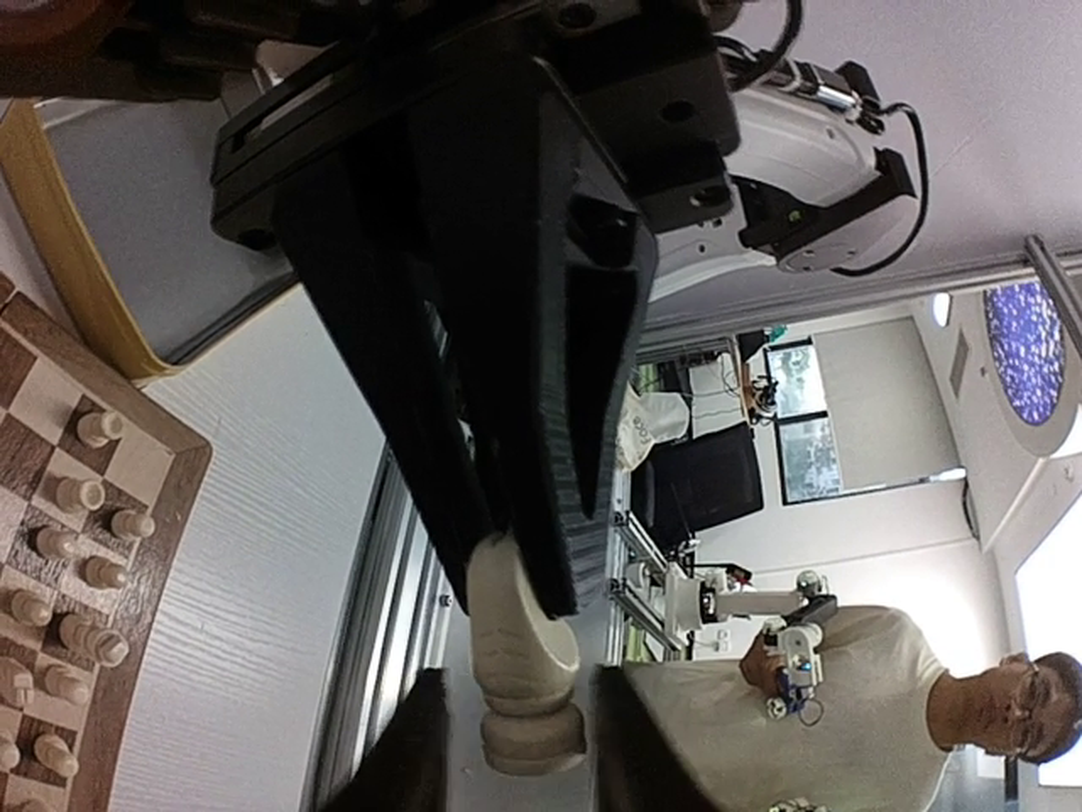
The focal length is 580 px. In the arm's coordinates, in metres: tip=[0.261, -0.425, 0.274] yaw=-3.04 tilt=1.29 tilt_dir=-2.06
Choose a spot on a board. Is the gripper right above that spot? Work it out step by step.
Board: at (54, 381)
Spot straight below the gripper: (58, 622)
Offset right in the image ≈ -0.033 m
Offset up in the image ≈ 0.107 m
Image right, in the arm's axes = (cos(yaw), sin(yaw)) = (cos(-3.04), sin(-3.04)) = (-0.995, -0.101)
Image up, in the arm's axes = (-sin(yaw), cos(yaw)) = (0.101, -0.995)
Move = offset right · image right + offset up · image up = -0.033 · (-0.995, -0.101) + 0.107 · (0.101, -0.995) = (0.044, -0.103) m
Target = tip + move = (0.261, -0.425) + (0.044, -0.103) = (0.305, -0.528) m
Length of the move = √(0.044² + (-0.103)²) = 0.112 m
Lined up (within 0.02 m)? 0.112 ≥ 0.02, so no
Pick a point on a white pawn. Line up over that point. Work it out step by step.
White pawn: at (103, 574)
Spot straight below the gripper: (58, 622)
Offset right in the image ≈ 0.014 m
Offset up in the image ≈ 0.027 m
Image right, in the arm's axes = (cos(yaw), sin(yaw)) = (cos(-3.04), sin(-3.04)) = (-0.995, -0.101)
Image up, in the arm's axes = (-sin(yaw), cos(yaw)) = (0.101, -0.995)
Move = offset right · image right + offset up · image up = 0.014 · (-0.995, -0.101) + 0.027 · (0.101, -0.995) = (-0.011, -0.028) m
Target = tip + move = (0.261, -0.425) + (-0.011, -0.028) = (0.250, -0.453) m
Length of the move = √((-0.011)² + (-0.028)²) = 0.030 m
Lined up before the move (within 0.02 m)? 0.030 ≥ 0.02, so no
